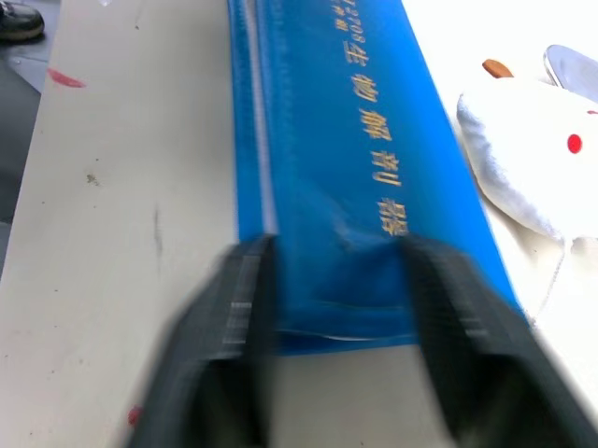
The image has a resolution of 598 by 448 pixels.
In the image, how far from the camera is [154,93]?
0.12 m

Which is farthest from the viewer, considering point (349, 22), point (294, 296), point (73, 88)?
point (349, 22)

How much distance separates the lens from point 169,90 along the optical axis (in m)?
0.13

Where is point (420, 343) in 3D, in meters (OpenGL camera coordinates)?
(0.027, -0.027, -0.080)

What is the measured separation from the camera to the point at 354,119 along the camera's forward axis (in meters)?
0.12

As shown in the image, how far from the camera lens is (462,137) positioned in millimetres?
175

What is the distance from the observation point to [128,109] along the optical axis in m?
0.12

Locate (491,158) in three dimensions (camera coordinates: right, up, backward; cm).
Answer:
(8.4, 2.7, -15.4)

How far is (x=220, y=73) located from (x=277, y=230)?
0.247ft

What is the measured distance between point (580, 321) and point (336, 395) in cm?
13.6

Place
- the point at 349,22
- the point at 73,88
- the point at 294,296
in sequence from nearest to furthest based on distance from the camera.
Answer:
the point at 294,296
the point at 73,88
the point at 349,22

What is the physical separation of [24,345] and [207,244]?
4.8cm

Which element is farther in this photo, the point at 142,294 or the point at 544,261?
the point at 544,261

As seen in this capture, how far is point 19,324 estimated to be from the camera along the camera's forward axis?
0.08 m

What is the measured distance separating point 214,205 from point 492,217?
0.12 meters

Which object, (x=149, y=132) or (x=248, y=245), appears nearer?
(x=248, y=245)

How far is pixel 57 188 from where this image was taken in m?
0.10

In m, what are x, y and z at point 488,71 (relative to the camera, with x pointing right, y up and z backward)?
(0.128, 0.099, -0.239)

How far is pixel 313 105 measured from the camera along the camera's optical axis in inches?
4.60

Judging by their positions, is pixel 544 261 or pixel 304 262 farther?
pixel 544 261

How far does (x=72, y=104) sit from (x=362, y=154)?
0.09 m

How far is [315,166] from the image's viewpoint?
0.349 feet

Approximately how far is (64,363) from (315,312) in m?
0.06
